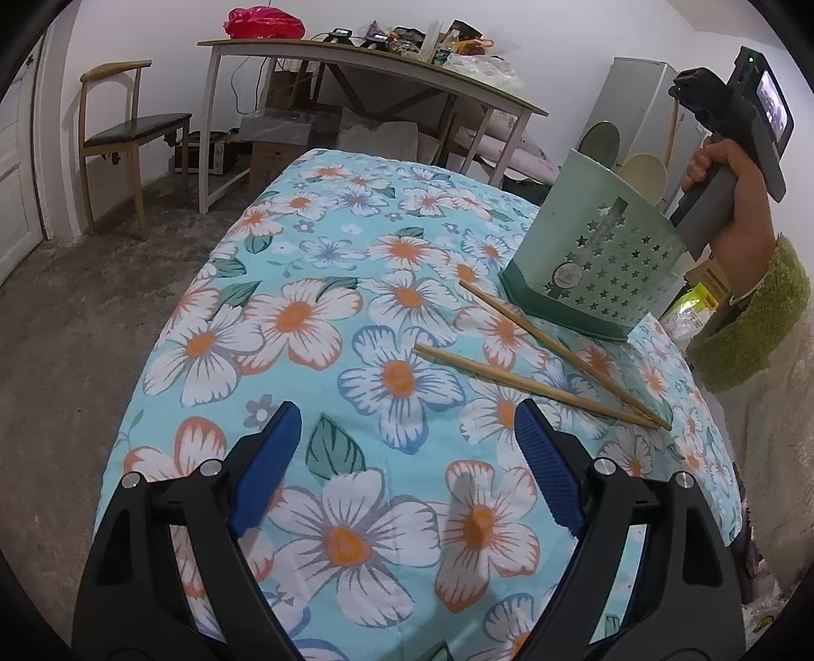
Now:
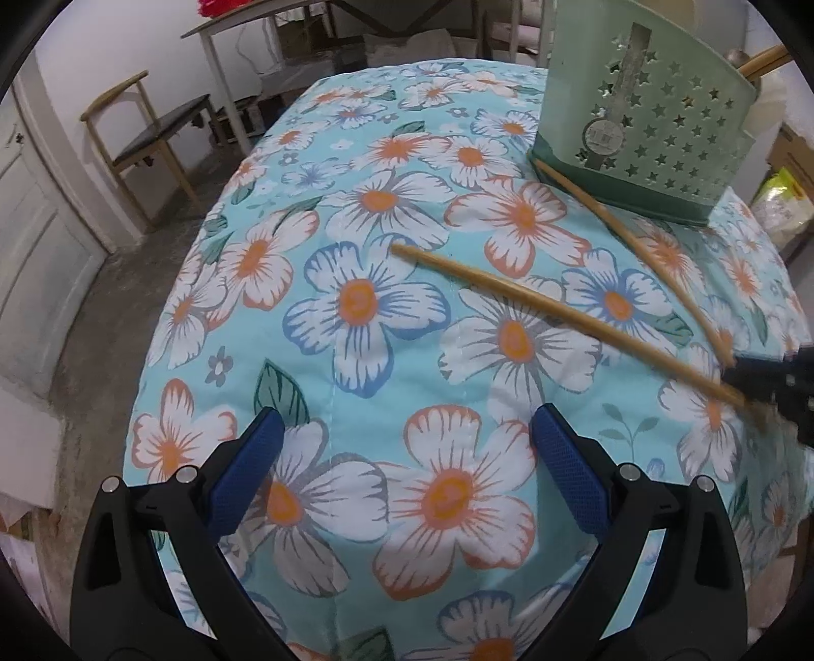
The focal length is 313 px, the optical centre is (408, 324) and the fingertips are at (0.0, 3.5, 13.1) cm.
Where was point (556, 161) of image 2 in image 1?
[525, 287]
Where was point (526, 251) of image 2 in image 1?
[509, 354]
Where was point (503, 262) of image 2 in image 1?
[495, 360]
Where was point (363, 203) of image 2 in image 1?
[397, 296]
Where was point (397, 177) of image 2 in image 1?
[418, 280]
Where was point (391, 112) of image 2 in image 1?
[395, 211]
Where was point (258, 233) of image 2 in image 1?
[298, 294]
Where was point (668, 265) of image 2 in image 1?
[598, 370]
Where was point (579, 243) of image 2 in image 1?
[542, 353]
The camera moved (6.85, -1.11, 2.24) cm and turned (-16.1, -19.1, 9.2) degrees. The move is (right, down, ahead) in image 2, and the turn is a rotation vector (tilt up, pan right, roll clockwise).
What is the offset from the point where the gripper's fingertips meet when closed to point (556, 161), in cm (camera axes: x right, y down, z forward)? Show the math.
In image 1: (525, 287)
Lens distortion: too large to triangulate
Depth by eye ≈ 16.3 cm
Right of the camera ≈ 9.4 cm
Down from the camera ≈ -10.3 cm
Offset = (right, down, depth) - fingertips = (9.4, -10.3, 16.3) - (0.0, 3.5, 13.1) = (9.4, -13.8, 3.2) cm
Between the fingers? no
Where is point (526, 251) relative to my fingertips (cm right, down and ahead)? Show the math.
In image 1: (509, 354)
Lens distortion: small
Corrected for the turn = (509, 354) rotated by (16.1, 19.1, -9.2) degrees = (645, 232)
Disparity in x = 645 - 526 = 119 px
Pixels from centre = 645 - 408 = 237 px
Depth = (focal length * move right - pixels from centre * move ahead) / disparity = (313 * 6.85 - 237 * 2.24) / 119 = (2144.05 - 530.88) / 119 = 1613.17 / 119 = 13.6 cm
Right of the camera ≈ 5.5 cm
Down from the camera ≈ -3.4 cm
Offset = (right, down, depth) - fingertips = (5.5, -3.4, 13.6) - (0.0, 3.5, 13.1) = (5.5, -6.9, 0.5) cm
Between the fingers? no
